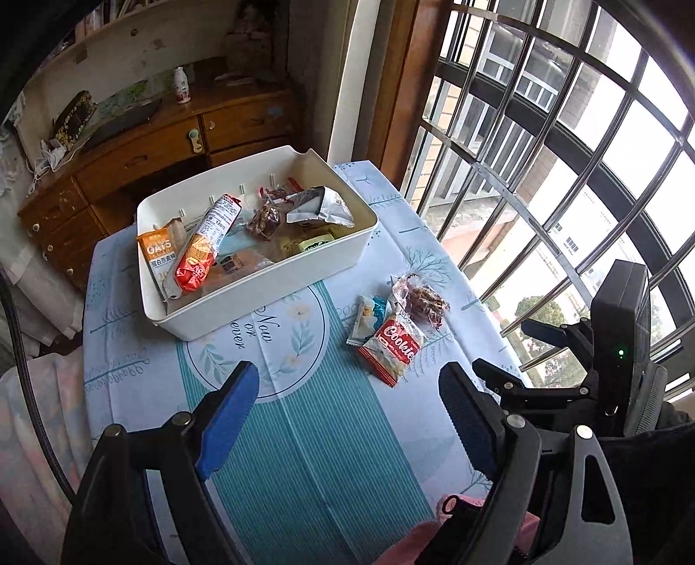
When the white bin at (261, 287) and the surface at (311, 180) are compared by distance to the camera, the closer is the white bin at (261, 287).
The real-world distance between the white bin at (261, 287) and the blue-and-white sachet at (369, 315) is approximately 14.3 cm.
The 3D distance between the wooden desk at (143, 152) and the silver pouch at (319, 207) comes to 73.8 cm.
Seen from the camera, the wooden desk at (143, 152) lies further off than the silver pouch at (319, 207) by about 23.7 cm.
